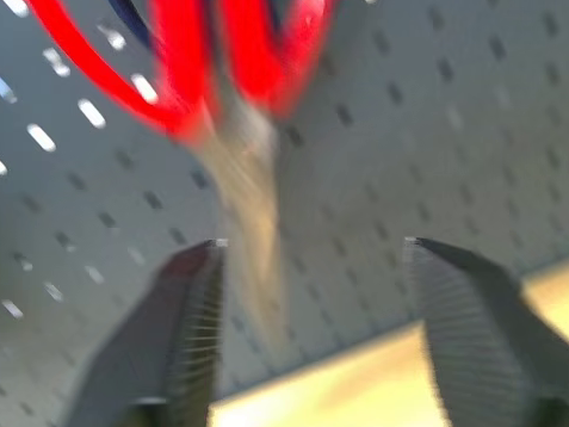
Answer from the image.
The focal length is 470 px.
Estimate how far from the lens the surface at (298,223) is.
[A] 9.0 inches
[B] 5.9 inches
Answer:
[A] 9.0 inches
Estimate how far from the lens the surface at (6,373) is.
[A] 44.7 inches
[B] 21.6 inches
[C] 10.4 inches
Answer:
[C] 10.4 inches
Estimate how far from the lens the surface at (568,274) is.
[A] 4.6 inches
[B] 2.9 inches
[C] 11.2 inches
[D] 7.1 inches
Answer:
[C] 11.2 inches
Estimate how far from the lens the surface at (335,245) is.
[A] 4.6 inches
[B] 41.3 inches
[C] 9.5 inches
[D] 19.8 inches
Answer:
[C] 9.5 inches
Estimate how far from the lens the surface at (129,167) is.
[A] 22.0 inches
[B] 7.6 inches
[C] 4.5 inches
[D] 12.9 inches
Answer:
[B] 7.6 inches
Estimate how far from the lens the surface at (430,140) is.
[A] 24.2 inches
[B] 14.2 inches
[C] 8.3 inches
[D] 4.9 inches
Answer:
[C] 8.3 inches
